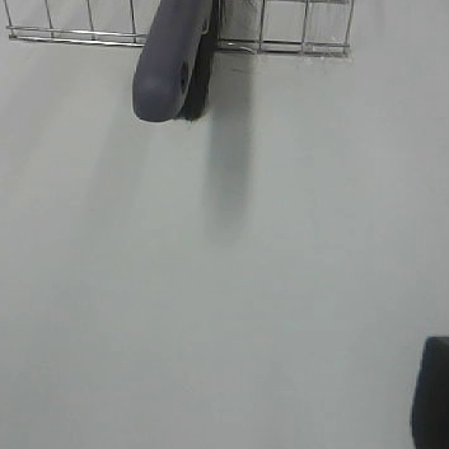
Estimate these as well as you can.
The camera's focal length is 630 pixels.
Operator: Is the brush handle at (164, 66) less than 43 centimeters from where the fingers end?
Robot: yep
